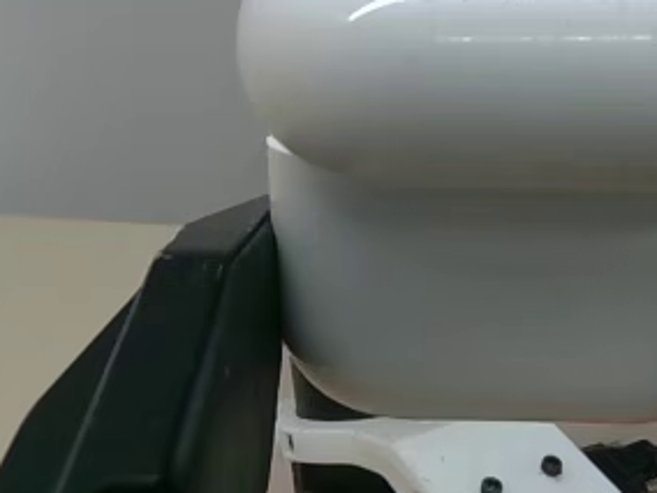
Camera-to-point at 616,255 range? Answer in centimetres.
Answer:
8.3 centimetres.
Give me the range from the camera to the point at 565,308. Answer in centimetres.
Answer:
8.7 centimetres.
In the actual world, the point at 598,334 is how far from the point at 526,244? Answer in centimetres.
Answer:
1.2 centimetres.
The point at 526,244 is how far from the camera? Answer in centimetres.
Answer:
8.4 centimetres.
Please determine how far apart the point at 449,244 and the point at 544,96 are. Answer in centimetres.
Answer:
2.0 centimetres.
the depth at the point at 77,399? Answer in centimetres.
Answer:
6.9 centimetres.
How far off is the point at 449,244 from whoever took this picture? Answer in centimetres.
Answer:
8.5 centimetres.
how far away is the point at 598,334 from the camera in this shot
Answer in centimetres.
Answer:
8.7 centimetres.
